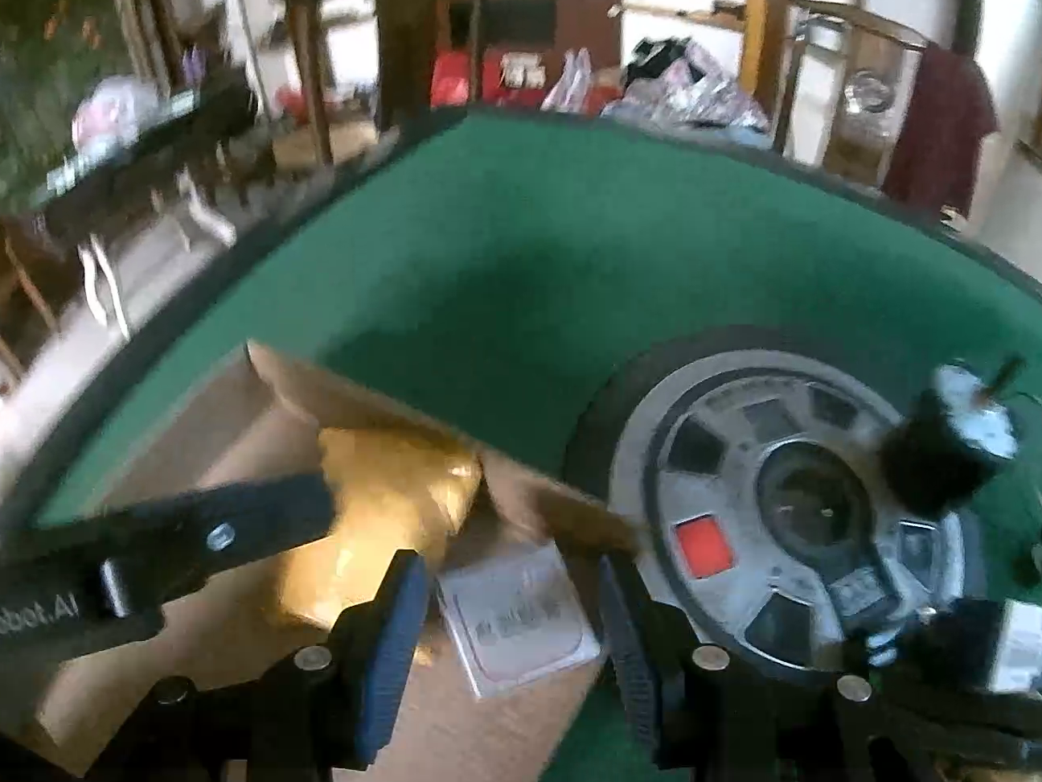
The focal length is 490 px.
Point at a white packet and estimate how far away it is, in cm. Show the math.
Pixel: (519, 629)
Edge pixels: (454, 642), (576, 594)
Span in the image = sqrt((576 - 454)^2 + (642 - 594)^2) = 131 px
True span ≈ 4.2 cm
Distance = focal length * true span / span in the image = 490 * 4.2 / 131 = 15.7 cm
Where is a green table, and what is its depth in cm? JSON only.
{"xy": [535, 235], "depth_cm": 31.9}
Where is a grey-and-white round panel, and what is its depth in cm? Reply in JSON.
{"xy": [801, 508], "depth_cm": 18.8}
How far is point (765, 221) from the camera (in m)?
0.332
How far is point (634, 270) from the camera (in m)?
0.291
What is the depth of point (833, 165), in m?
0.801
